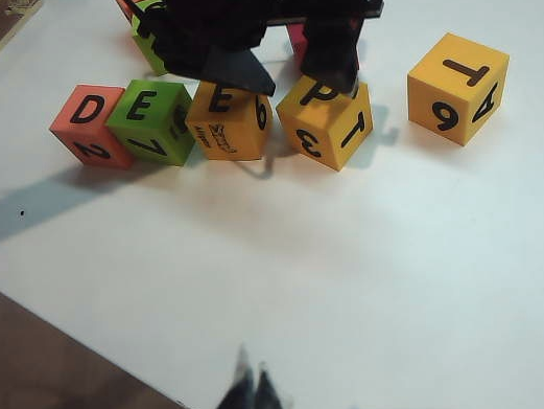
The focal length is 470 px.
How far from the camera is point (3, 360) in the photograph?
49.23 inches

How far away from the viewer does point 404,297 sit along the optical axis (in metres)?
0.306

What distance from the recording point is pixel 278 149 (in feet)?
1.305

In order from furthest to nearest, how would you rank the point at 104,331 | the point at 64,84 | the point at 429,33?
the point at 64,84
the point at 429,33
the point at 104,331

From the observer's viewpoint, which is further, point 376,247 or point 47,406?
point 47,406

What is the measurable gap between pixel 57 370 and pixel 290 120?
109.0 centimetres

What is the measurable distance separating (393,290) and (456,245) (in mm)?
53

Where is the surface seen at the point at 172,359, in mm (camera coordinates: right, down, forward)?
(-66, 104, 327)

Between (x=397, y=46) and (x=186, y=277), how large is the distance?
0.895 feet

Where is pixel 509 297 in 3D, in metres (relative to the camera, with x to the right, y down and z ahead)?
(0.146, 0.057, 0.288)

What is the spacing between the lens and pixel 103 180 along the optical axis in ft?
1.414

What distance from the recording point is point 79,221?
1.354ft

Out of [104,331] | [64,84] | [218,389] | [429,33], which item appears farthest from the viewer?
[64,84]

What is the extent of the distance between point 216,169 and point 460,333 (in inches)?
8.92

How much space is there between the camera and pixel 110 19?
0.563m

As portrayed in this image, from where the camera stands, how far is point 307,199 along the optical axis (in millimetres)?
364

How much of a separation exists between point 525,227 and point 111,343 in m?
0.296

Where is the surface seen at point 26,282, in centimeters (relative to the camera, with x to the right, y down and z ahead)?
(-19.5, 6.2, 39.3)

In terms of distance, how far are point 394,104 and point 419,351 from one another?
20.2 cm

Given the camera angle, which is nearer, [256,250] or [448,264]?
[448,264]

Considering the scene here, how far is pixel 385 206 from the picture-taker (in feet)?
1.126

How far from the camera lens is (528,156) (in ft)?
1.093

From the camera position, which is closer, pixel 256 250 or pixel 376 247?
pixel 376 247
